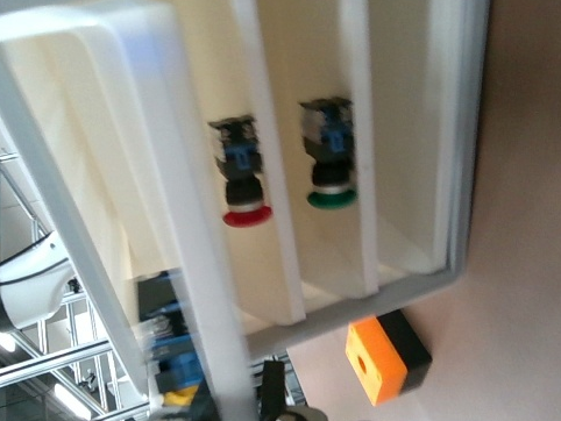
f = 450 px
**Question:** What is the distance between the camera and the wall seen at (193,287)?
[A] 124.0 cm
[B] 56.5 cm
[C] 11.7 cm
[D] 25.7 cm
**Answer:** C

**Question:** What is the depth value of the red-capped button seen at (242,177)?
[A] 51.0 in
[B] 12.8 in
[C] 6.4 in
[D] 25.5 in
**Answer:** B

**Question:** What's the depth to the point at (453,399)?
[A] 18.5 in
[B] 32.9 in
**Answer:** A

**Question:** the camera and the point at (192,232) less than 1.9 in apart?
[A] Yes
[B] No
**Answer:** B

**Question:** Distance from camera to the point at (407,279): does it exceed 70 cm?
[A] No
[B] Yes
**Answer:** A

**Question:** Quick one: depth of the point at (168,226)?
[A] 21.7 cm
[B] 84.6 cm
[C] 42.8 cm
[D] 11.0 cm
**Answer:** D

